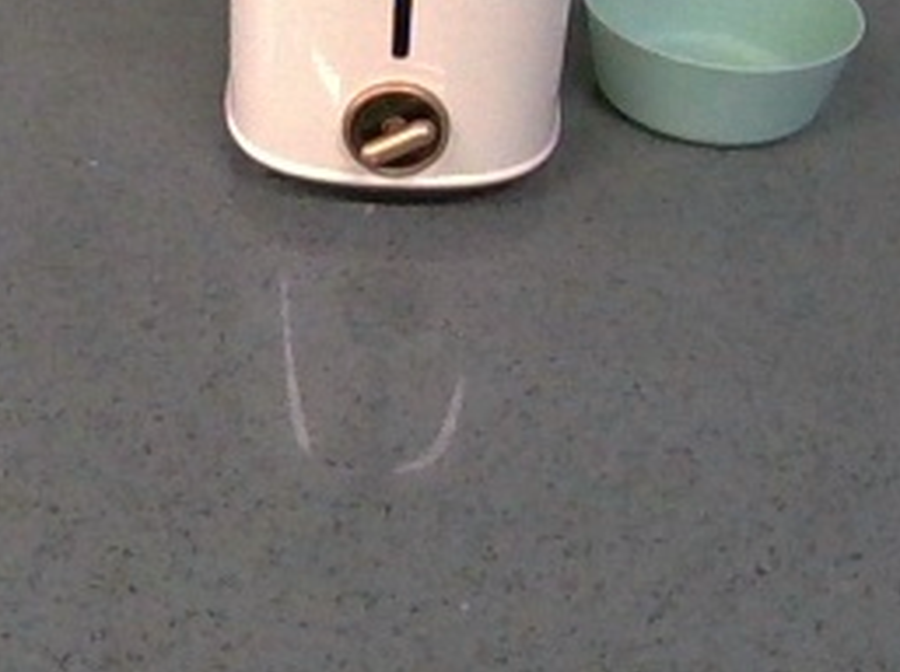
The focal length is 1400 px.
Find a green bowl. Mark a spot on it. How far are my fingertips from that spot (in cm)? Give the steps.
Where the fingertips would meet: at (419, 432), depth ≈ 10.2 cm
Green bowl: at (737, 82), depth ≈ 56.3 cm
Forward = object depth - fingertip depth = 56.3 - 10.2 = 46.1 cm
Right of the fingertips ≈ 16.9 cm
Down from the fingertips ≈ -4.4 cm
Straight-line distance = √(forward² + right² + down²) = √(46.1² + 16.9² + (-4.4)²) = 49.3 cm
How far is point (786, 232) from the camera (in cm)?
54.4
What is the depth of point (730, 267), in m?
0.52
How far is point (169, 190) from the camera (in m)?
0.56
